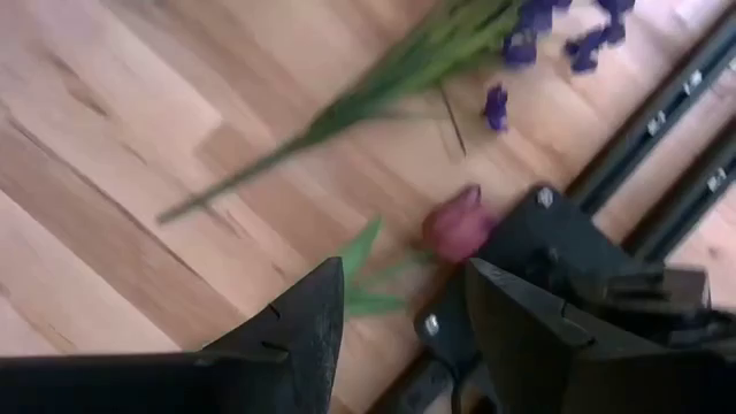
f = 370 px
Prompt: How far does the camera sit from the green leaf seen at (357, 252)?
Response: Around 251 mm.

Prompt: Width across the pink bud, please.
Response: 41 mm, roughly.

